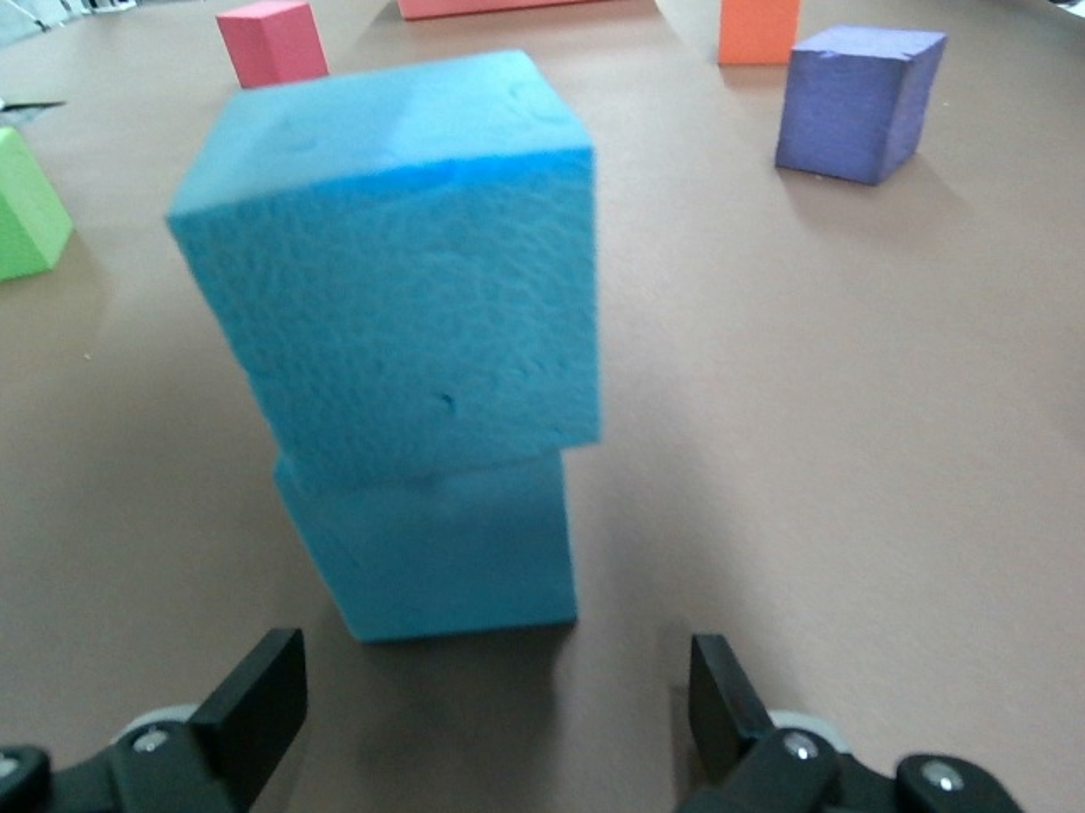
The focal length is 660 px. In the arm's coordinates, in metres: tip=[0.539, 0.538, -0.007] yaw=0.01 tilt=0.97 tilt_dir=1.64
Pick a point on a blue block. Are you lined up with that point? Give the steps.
Blue block: pixel (860, 83)
Going straight down, the gripper lands at: (506, 660)
Gap right in the picture ≈ 0.180 m
Gap up in the picture ≈ 0.269 m
Picture right, in the arm's axes = (cos(yaw), sin(yaw)) = (cos(0.01), sin(0.01)) = (1.000, 0.010)
Picture up, in the arm's axes = (-sin(yaw), cos(yaw)) = (-0.010, 1.000)
Move = gap right * picture right + gap up * picture up = 0.180 * (1.000, 0.010) + 0.269 * (-0.010, 1.000) = (0.177, 0.271) m
Goal = tip + move = (0.539, 0.538) + (0.177, 0.271) = (0.716, 0.809) m
Length of the move = sqrt(0.177^2 + 0.271^2) = 0.324 m
Lined up (within 0.02 m)? 0.324 >= 0.02, so no
